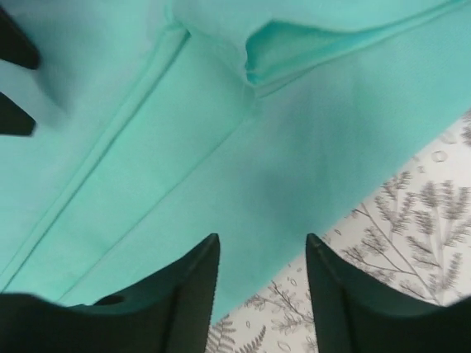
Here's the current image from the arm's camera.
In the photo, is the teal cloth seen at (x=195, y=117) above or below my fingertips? above
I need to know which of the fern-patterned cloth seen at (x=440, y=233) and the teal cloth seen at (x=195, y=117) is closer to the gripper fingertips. the teal cloth
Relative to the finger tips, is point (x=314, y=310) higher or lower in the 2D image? lower
